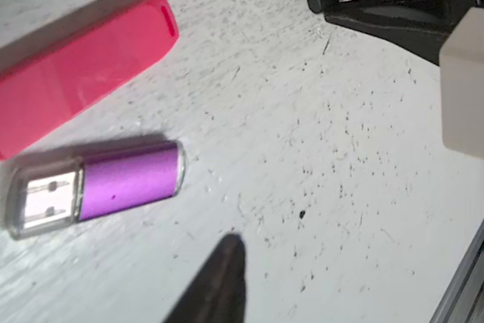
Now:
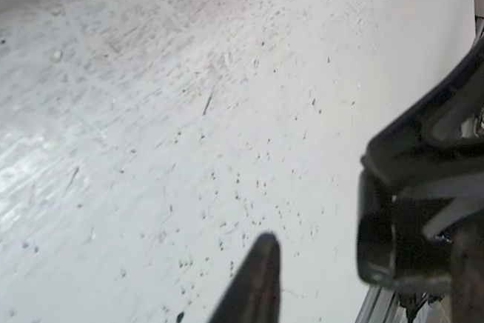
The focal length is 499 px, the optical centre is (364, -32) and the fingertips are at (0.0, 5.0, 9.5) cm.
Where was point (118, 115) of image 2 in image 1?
[265, 36]
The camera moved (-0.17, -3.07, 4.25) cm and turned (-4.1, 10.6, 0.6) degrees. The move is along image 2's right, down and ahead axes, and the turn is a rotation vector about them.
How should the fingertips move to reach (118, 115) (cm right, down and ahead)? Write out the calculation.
Same point in image 1: (265, 36)
Lens distortion: small
With the camera's turn undone = (265, 36) rotated by (4.1, -10.6, -0.6) degrees = (166, 4)
Disparity in y = 4 − 115 = -111 px
Pixels from centre = 4 − (-32) = 36 px
Depth = (focal length × move down − pixels from centre × move ahead) / disparity = (499 × (-3.07) − 36 × 4.25) / (-111) = (-1531.93 − 153) / (-111) = -1684.93 / (-111) = 15.2 cm
Right of the camera ≈ -7.4 cm
Down from the camera ≈ 4.1 cm
Offset = (right, down, depth) − fingertips = (-7.4, 4.1, 15.2) − (0.0, 5.0, 9.5) = (-7.4, -0.9, 5.7) cm
Would the fingertips close on that exact spot? no
